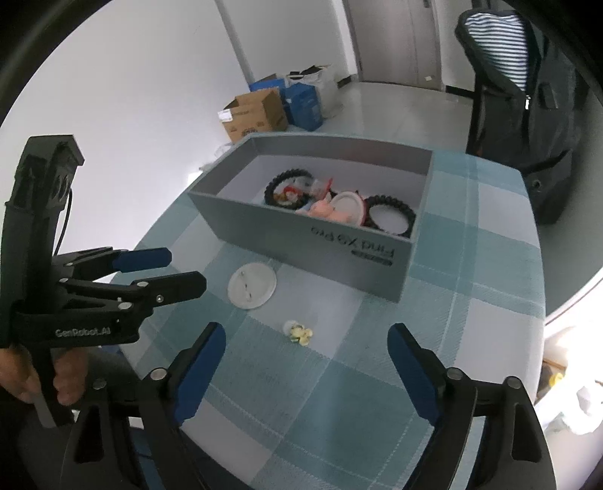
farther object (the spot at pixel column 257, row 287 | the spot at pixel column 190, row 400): the spot at pixel column 257, row 287
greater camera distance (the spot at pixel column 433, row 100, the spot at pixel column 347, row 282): the spot at pixel column 433, row 100
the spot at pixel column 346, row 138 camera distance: 169mm
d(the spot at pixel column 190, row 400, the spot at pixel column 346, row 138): 197mm
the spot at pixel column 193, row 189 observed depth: 179mm
